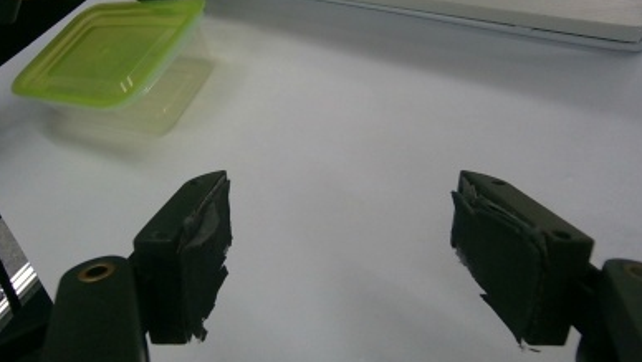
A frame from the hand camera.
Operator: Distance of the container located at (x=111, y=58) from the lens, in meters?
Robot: 0.256 meters
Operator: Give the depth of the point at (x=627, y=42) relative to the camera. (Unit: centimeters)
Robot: 18.9 centimeters
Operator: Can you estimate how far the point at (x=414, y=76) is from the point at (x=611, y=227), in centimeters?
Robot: 13.1 centimeters
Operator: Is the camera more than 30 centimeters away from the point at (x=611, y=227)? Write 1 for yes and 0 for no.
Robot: 0
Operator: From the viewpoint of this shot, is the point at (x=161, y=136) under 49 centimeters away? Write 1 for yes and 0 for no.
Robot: 1
